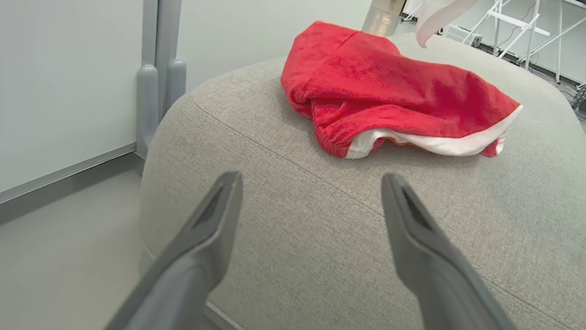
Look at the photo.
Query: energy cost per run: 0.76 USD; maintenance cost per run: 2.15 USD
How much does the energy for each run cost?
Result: 0.76 USD
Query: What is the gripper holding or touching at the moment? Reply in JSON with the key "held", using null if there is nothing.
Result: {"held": null}
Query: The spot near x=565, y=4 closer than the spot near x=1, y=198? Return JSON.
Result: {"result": false}
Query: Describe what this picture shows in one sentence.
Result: Two dark gripper fingers point towards a crumpled red cloth with white trim lying on a rounded, grey-beige upholstered seat.
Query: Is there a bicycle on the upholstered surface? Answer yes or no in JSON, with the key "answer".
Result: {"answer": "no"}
